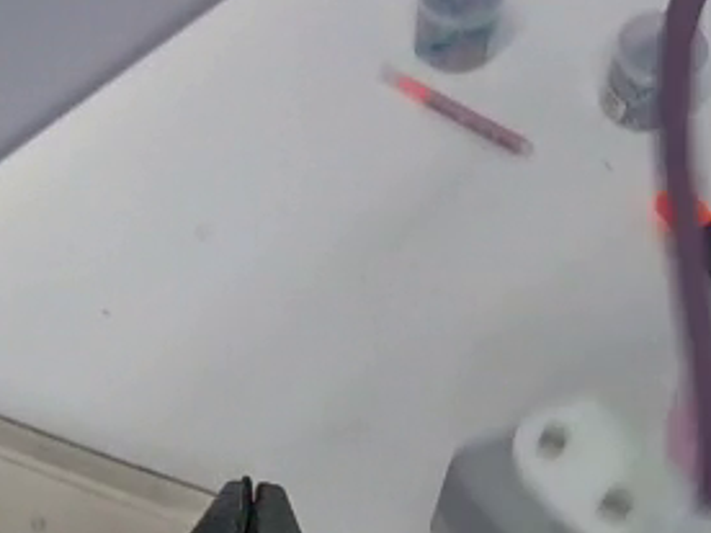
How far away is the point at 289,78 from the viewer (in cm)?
74.2

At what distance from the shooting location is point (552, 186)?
27.51 inches

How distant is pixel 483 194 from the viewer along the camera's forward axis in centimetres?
69.4

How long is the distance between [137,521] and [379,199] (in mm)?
268

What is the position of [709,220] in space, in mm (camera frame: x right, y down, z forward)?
(231, -29, 683)

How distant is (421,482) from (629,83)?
0.999 feet

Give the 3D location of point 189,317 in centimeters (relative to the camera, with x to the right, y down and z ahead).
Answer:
(-10.7, 3.4, 64.5)

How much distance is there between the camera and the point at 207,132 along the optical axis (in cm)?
71.8

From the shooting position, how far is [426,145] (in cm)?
71.4

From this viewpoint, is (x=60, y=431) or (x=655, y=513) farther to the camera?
(x=60, y=431)

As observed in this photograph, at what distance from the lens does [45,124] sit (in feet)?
2.36

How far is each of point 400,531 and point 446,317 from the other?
0.14 metres

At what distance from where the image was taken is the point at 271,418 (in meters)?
0.61

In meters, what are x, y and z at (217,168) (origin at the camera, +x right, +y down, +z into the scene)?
(-0.096, -0.066, 0.702)

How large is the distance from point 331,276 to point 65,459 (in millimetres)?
205

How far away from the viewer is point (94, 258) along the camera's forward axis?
666mm

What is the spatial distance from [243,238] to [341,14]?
0.668 ft

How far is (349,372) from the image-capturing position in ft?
2.06

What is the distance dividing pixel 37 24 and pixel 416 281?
0.29 meters
